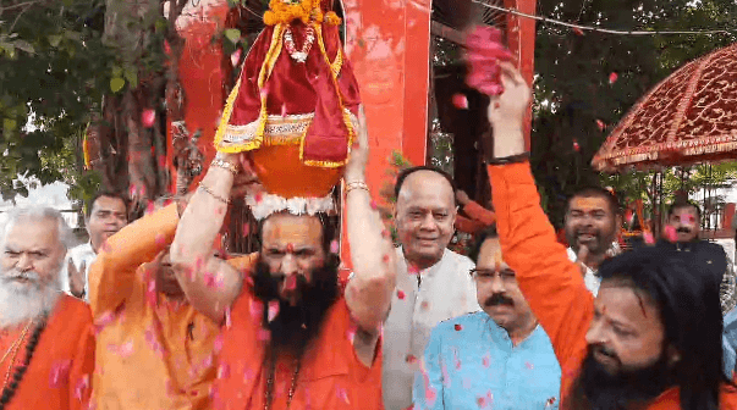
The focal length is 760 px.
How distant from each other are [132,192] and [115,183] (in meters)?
0.50

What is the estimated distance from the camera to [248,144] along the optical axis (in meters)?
2.35

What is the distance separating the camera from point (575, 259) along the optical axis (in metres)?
3.65

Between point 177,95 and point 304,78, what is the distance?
12.1 ft

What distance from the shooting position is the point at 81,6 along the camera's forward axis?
5.39m

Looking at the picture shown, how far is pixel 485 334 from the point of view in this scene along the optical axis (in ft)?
8.35

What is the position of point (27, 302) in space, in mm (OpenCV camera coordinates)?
(-1215, 346, 2701)

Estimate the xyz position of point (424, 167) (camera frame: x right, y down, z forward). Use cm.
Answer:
(24, -16, 317)

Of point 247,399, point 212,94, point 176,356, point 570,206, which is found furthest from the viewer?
point 212,94

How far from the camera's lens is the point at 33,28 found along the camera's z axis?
4.74 metres

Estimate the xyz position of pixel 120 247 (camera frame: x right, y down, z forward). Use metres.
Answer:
(-0.82, 0.14, 2.50)

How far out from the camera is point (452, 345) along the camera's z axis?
2.57m

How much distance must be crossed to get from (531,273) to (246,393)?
953 mm

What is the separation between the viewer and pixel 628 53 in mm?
10180

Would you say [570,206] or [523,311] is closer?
[523,311]

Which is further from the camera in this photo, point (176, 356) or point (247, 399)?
point (176, 356)

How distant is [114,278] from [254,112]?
29.9 inches

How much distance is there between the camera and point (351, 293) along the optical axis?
2289 millimetres

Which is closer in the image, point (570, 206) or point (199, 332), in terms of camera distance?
point (199, 332)

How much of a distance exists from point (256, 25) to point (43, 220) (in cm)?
452

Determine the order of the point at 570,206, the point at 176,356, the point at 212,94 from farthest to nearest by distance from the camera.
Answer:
1. the point at 212,94
2. the point at 570,206
3. the point at 176,356

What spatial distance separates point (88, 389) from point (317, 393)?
3.12 ft

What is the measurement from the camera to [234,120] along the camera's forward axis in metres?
2.42
